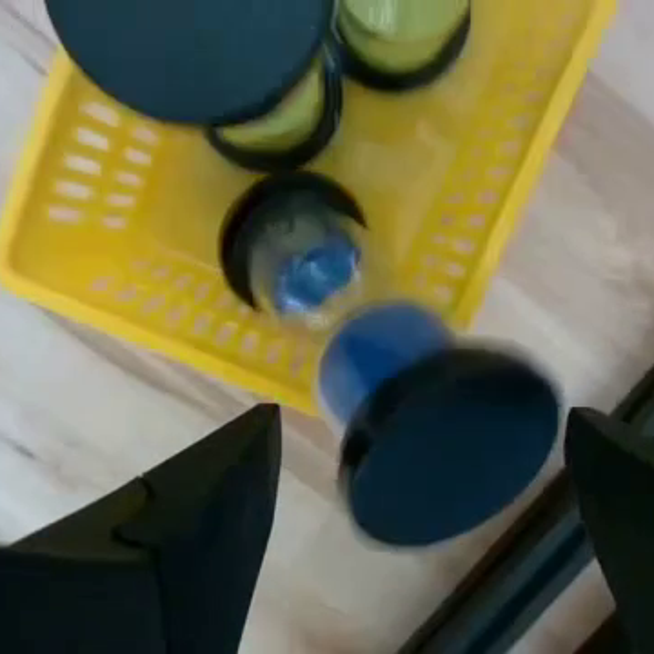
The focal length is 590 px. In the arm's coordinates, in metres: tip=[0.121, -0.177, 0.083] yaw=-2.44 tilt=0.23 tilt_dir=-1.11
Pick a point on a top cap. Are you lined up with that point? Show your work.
Top cap: at (197, 60)
Spot straight below the gripper: (427, 430)
Gap right in the image ~ -0.039 m
Gap up in the image ~ 0.063 m
Image right, in the arm's axes = (cos(yaw), sin(yaw)) = (cos(-2.44), sin(-2.44)) = (-0.764, -0.645)
Image up, in the arm's axes = (-sin(yaw), cos(yaw)) = (0.645, -0.764)
Move = gap right * image right + gap up * image up = -0.039 * (-0.764, -0.645) + 0.063 * (0.645, -0.764) = (0.070, -0.023) m
New position = tip + move = (0.121, -0.177) + (0.070, -0.023) = (0.191, -0.200) m
Distance to move = sqrt(0.070**2 + (-0.023)**2) = 0.074 m
Lined up (within 0.02 m)? 0.074 >= 0.02, so no
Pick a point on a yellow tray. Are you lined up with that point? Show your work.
Yellow tray: at (144, 162)
Spot straight below the gripper: (427, 430)
Gap right in the image ~ -0.076 m
Gap up in the image ~ 0.060 m
Image right, in the arm's axes = (cos(yaw), sin(yaw)) = (cos(-2.44), sin(-2.44)) = (-0.764, -0.645)
Image up, in the arm's axes = (-sin(yaw), cos(yaw)) = (0.645, -0.764)
Move = gap right * image right + gap up * image up = -0.076 * (-0.764, -0.645) + 0.060 * (0.645, -0.764) = (0.097, 0.003) m
New position = tip + move = (0.121, -0.177) + (0.097, 0.003) = (0.218, -0.174) m
Distance to move = sqrt(0.097**2 + 0.003**2) = 0.097 m
Lined up (within 0.02 m)? 0.097 >= 0.02, so no
